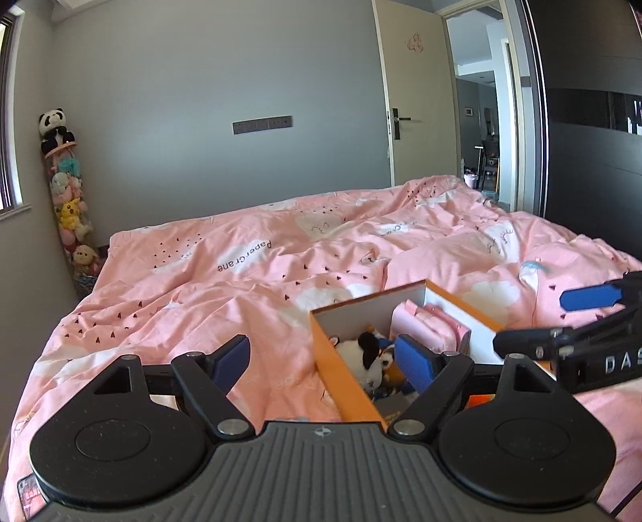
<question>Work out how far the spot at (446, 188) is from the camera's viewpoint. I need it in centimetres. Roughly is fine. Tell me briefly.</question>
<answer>The spot at (446, 188) is at a depth of 137 centimetres.</answer>
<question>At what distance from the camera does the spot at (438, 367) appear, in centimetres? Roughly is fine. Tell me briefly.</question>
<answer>In camera coordinates, the spot at (438, 367) has a depth of 10 centimetres.</answer>
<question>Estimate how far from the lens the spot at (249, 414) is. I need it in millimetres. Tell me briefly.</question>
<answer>In camera coordinates, the spot at (249, 414) has a depth of 348 millimetres.</answer>
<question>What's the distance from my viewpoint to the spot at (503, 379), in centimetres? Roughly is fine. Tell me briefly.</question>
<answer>The distance from the camera to the spot at (503, 379) is 7 centimetres.</answer>
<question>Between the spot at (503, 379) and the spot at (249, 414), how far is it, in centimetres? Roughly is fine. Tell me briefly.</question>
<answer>The Euclidean distance from the spot at (249, 414) to the spot at (503, 379) measures 35 centimetres.</answer>
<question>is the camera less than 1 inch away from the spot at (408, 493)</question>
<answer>No.</answer>
